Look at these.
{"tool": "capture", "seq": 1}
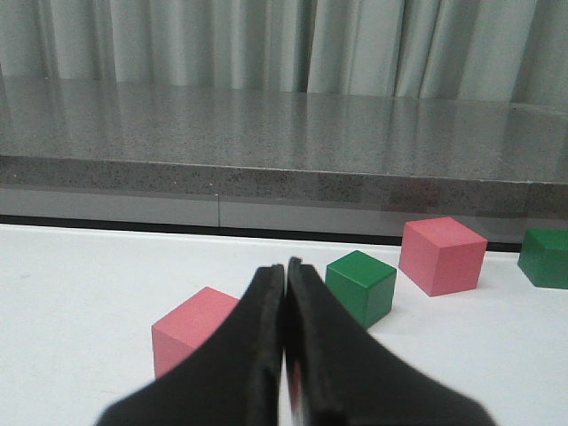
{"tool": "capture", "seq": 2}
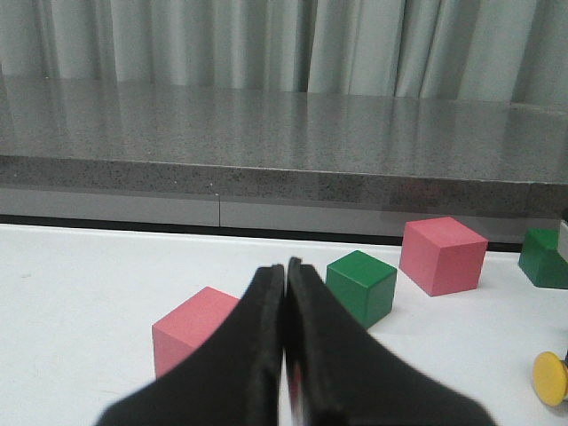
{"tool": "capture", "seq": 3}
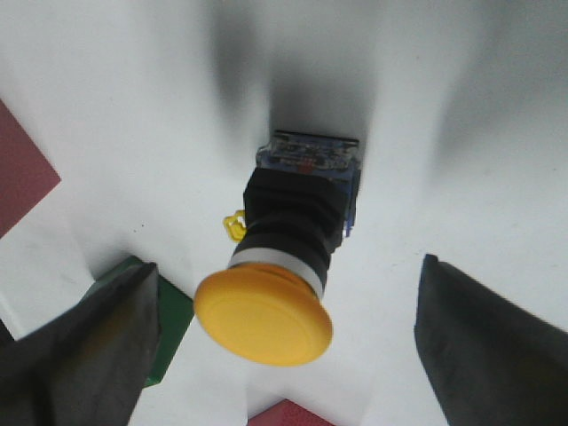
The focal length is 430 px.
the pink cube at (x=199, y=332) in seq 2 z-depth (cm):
30
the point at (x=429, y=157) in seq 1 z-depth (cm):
61
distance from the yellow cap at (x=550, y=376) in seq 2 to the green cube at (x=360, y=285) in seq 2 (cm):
16
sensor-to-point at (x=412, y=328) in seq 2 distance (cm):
41
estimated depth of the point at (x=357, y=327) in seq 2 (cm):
8
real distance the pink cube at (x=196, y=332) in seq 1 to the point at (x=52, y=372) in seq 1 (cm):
14
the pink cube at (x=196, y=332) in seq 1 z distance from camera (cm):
30
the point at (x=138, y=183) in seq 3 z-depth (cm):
20
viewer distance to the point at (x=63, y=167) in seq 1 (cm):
54
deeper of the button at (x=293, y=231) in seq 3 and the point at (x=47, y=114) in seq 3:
point at (x=47, y=114) in seq 3
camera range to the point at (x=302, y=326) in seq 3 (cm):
10
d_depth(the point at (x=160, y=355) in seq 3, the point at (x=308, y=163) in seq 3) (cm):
8
